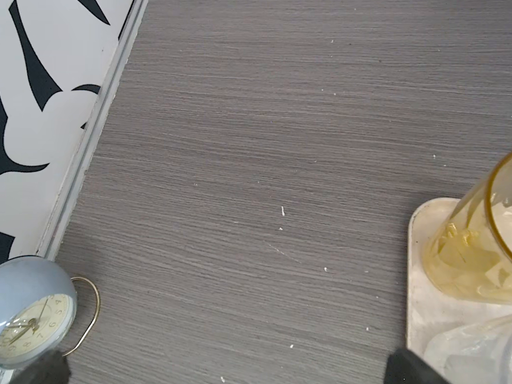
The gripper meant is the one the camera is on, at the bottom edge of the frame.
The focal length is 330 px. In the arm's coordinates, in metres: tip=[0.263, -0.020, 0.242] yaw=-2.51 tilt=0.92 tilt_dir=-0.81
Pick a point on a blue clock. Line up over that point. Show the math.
Blue clock: pixel (17, 312)
Where the gripper would land: (263, 357)
Error right in the image ≈ -0.189 m
Error up in the image ≈ 0.031 m
Image right, in the arm's axes = (cos(yaw), sin(yaw)) = (cos(-2.51), sin(-2.51)) = (-0.807, -0.590)
Image up, in the arm's axes = (-sin(yaw), cos(yaw)) = (0.590, -0.807)
Move = error right · image right + error up · image up = -0.189 · (-0.807, -0.590) + 0.031 · (0.590, -0.807) = (0.171, 0.086) m
New position = tip + move = (0.263, -0.020) + (0.171, 0.086) = (0.434, 0.066) m
Length of the move = √(0.171² + 0.086²) = 0.191 m
Lined up to begin with (within 0.02 m)? 0.191 ≥ 0.02, so no
